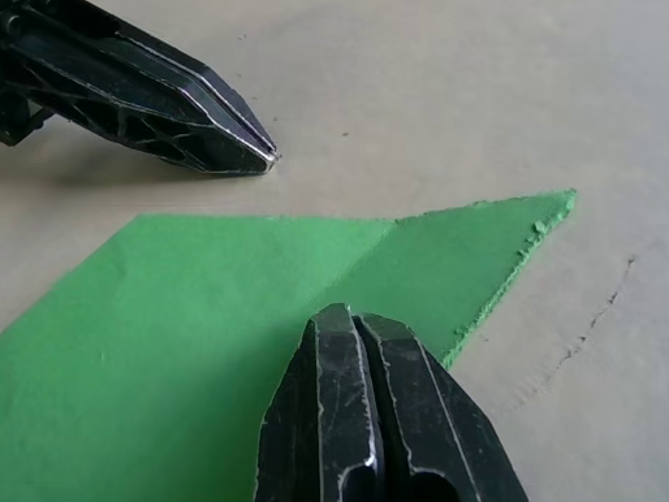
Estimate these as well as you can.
As seen in the photo, which lies farther from the camera: the spot at pixel (98, 294) or the spot at pixel (247, 165)? the spot at pixel (247, 165)
In terms of distance to the camera, which is greater: the spot at pixel (482, 111) or the spot at pixel (604, 440)? the spot at pixel (482, 111)
What's farther from the viewpoint: the spot at pixel (559, 246) or the spot at pixel (620, 79)? the spot at pixel (620, 79)
